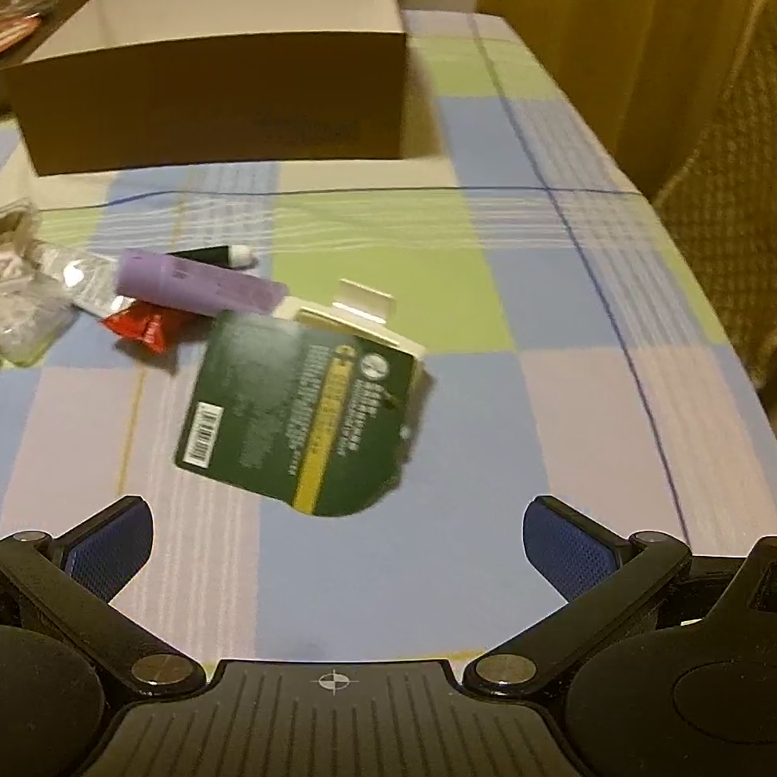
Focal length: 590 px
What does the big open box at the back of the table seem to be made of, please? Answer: It seems to be made of cardboard.
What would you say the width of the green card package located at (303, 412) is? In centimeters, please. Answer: 11.1 centimeters
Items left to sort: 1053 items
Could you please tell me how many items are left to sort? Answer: 1053 items
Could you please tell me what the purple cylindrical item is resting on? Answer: The checked tablecloth
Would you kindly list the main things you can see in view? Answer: I can see an open brown box, a green card package with a barcode, a purple cylindrical item, a dark tube with a white cap, a small red wrapper, some clear plastic packaging, and a checked tablecloth.
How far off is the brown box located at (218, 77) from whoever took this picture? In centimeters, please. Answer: 40.6 centimeters
